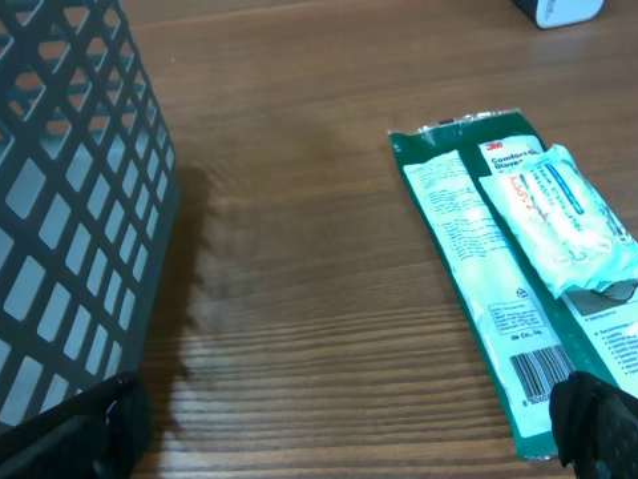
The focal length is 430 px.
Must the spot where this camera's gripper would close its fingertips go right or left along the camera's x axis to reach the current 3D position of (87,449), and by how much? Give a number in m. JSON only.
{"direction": "left", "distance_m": 0.048}

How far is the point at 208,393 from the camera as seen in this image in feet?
0.99

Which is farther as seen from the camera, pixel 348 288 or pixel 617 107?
pixel 617 107

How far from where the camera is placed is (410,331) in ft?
1.00

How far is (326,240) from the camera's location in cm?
36.5

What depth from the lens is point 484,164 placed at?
0.37 m

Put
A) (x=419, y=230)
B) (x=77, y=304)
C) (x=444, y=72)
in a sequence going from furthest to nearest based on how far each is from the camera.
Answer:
(x=444, y=72)
(x=419, y=230)
(x=77, y=304)

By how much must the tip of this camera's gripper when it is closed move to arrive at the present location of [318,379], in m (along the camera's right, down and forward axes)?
(-0.008, 0.062, 0.200)

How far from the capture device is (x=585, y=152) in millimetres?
380

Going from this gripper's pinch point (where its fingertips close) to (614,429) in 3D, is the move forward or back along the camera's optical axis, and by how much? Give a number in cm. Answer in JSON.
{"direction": "back", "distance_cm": 2.2}

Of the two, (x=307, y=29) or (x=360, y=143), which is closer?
(x=360, y=143)

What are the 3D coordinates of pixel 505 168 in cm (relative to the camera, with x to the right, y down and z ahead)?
(16.3, -6.2, 36.1)

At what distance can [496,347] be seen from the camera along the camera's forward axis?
273 mm

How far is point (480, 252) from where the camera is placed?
0.32 m

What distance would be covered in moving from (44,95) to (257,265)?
0.19m

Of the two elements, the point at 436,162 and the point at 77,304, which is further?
the point at 436,162

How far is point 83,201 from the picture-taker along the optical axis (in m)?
0.24

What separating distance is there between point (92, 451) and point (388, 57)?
1.696 feet

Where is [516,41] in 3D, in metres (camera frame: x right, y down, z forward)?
(0.238, -0.239, 0.498)

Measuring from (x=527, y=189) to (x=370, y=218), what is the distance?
12.8cm

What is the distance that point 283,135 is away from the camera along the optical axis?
453mm

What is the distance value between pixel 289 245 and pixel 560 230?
0.690ft

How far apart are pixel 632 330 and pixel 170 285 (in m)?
0.34

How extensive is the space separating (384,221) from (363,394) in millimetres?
147

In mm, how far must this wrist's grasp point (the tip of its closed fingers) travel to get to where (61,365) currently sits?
179

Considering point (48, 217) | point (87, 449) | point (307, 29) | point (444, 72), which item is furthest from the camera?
point (307, 29)

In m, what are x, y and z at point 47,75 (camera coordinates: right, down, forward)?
(-0.127, -0.077, 0.213)
